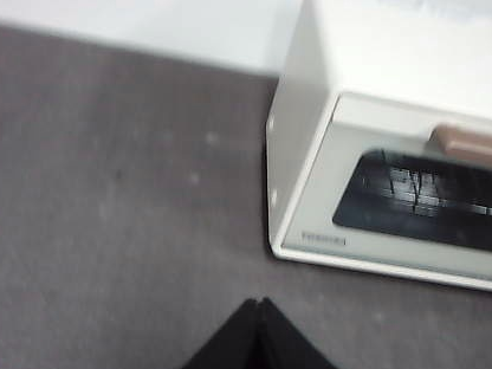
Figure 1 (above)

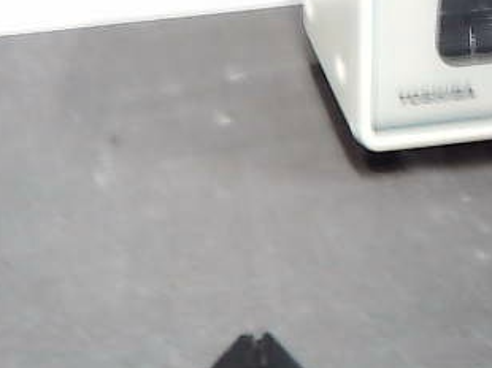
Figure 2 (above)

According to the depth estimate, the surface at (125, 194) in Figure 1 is 533 mm from the camera.
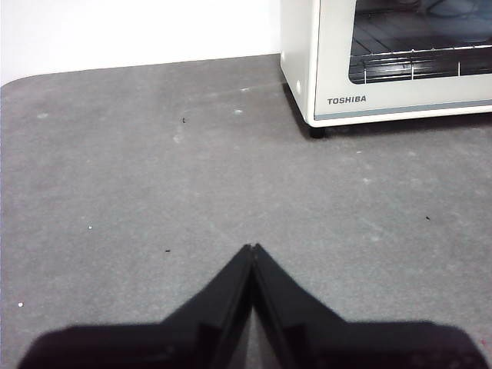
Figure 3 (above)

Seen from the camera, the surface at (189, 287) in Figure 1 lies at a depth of 463 mm.
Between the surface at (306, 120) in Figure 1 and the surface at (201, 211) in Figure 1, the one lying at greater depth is the surface at (201, 211) in Figure 1.
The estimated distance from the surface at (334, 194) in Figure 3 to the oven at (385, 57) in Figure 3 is 151 mm.
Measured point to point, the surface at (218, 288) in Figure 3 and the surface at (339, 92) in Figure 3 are 319 mm apart.
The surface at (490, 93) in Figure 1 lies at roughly 399 mm from the camera.
